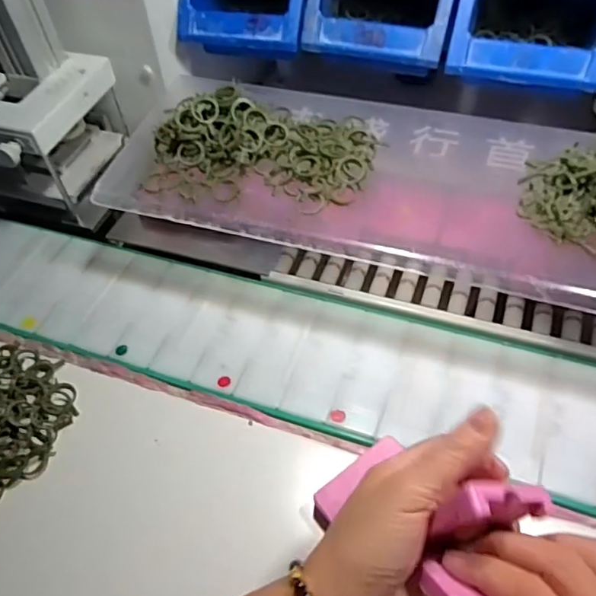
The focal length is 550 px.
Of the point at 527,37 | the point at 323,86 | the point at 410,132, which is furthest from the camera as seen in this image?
the point at 323,86

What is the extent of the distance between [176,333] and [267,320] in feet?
0.25

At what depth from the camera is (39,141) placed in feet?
1.63

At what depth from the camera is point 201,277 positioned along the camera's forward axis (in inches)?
19.96

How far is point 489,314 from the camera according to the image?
1.565 feet

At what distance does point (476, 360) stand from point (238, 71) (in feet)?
1.57

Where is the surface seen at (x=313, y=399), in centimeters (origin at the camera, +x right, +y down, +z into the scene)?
(1.1, 8.0, 41.8)

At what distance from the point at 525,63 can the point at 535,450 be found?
11.82 inches

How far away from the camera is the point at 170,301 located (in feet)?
1.60

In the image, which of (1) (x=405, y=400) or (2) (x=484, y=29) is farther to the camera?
(2) (x=484, y=29)

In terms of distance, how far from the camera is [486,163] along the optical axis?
1.444ft

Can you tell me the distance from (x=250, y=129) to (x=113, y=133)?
26.0cm

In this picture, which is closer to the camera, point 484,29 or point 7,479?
point 7,479

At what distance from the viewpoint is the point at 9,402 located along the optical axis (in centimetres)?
42.1

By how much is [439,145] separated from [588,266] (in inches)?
5.93

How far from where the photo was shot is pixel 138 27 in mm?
543

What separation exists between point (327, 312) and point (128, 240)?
0.748 feet

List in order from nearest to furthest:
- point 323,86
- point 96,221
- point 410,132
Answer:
point 410,132, point 96,221, point 323,86

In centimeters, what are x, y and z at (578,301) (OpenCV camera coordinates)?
(18.1, 0.4, 36.2)

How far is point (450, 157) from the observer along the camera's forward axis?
44.7 cm

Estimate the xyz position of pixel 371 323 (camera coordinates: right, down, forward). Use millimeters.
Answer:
(61, 23, 462)

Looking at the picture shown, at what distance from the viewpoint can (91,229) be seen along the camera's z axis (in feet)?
1.87

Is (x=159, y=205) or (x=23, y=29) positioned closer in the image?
(x=159, y=205)
